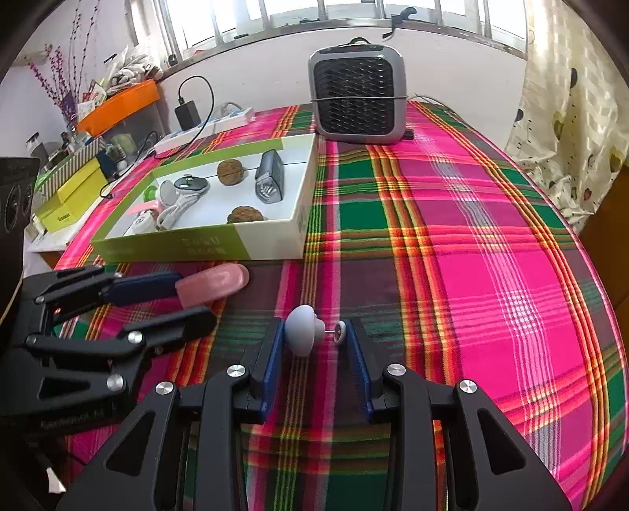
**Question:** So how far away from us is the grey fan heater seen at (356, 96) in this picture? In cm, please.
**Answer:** About 22.2 cm from the camera.

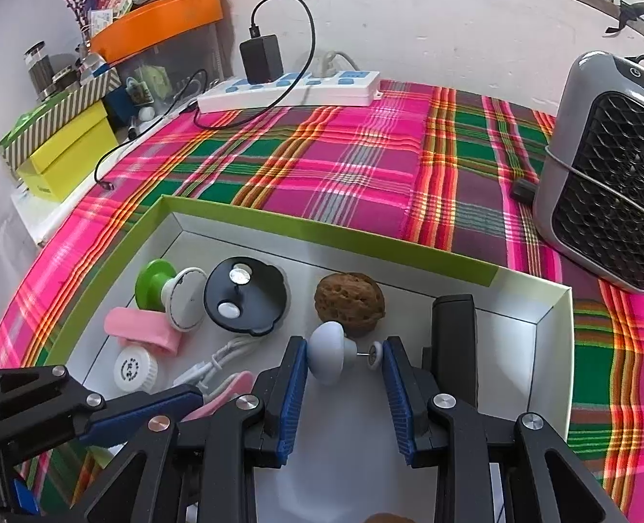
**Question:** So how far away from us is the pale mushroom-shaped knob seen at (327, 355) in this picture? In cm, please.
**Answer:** About 10.5 cm from the camera.

